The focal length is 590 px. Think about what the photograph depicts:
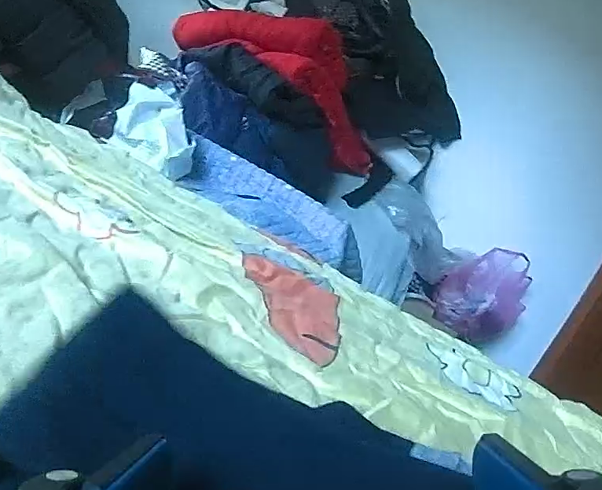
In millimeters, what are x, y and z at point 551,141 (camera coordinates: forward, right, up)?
(2099, 955, 415)

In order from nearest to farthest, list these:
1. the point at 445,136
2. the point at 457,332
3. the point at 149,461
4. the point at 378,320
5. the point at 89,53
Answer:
the point at 149,461 → the point at 378,320 → the point at 89,53 → the point at 457,332 → the point at 445,136

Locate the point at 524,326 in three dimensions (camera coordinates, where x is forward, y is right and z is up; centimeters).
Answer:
(218.1, 87.8, -30.8)

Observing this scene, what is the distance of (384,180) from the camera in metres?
1.842

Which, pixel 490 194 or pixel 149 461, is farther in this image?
pixel 490 194

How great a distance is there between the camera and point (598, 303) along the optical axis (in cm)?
206.0

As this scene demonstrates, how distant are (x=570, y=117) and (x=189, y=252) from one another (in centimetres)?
205.2

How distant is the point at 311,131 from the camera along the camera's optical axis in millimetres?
1600

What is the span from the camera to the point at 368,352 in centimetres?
42.3

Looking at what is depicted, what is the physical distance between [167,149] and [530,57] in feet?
6.033

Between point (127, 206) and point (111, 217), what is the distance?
52 mm

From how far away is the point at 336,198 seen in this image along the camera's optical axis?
176.8 centimetres

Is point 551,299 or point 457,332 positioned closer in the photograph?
point 457,332

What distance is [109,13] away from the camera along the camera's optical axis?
0.719 m

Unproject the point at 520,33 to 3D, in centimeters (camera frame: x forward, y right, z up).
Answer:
(208.8, 84.5, 84.4)

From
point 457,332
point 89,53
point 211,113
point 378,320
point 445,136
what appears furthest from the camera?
point 445,136

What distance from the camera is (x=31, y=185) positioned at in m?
0.368

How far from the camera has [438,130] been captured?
81.92 inches

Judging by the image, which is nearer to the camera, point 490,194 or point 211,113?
point 211,113

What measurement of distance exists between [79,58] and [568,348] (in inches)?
80.37

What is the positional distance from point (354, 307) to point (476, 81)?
188.8 cm

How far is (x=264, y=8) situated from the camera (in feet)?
6.173

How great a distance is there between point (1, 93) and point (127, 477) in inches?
19.91
